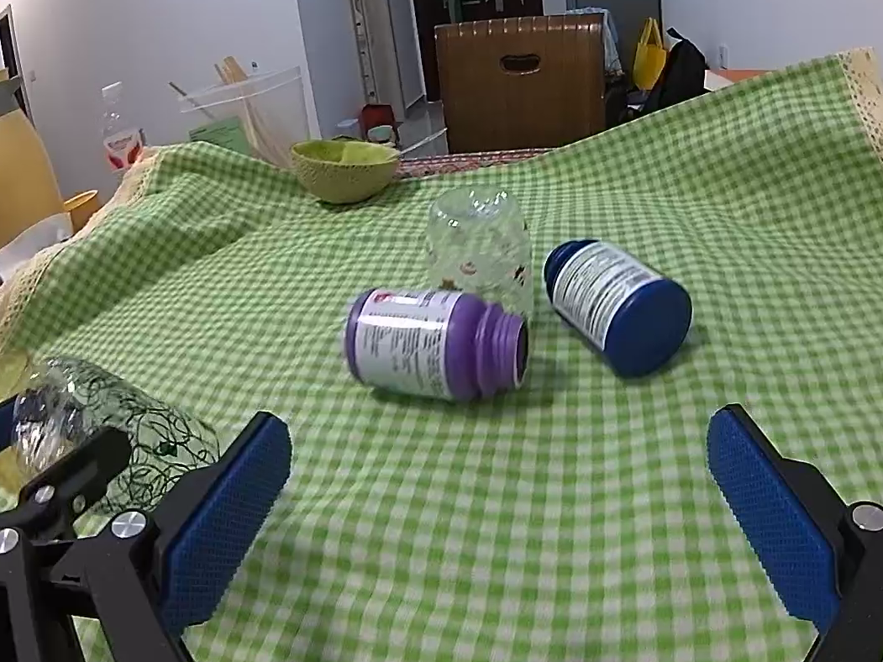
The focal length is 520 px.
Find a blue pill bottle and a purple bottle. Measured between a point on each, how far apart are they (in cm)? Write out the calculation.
Blue pill bottle: pixel (631, 311), depth ≈ 27.7 cm
Purple bottle: pixel (454, 345), depth ≈ 27.0 cm
Gap across the image ≈ 9.8 cm
Depth gap = 27.7 - 27.0 = 0.7 cm
Straight-line distance = sqrt(gap across the image^2 + depth gap^2) = sqrt(9.8^2 + 0.7^2) = 9.8 cm
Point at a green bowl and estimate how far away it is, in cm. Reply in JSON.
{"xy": [342, 170], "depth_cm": 55.1}
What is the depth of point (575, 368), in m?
0.32
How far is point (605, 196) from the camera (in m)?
0.53
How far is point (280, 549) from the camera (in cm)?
20.4
